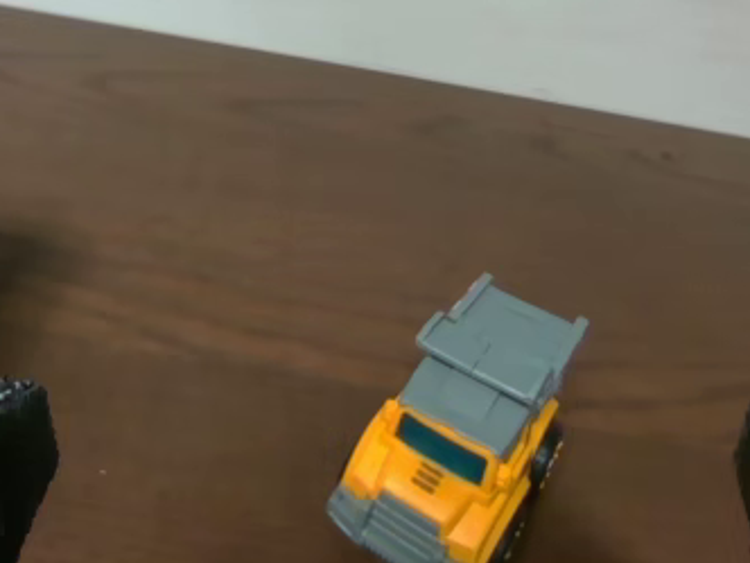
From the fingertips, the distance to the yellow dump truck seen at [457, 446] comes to 15 cm.
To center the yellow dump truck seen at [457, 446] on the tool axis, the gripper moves 2 cm right and 10 cm down.
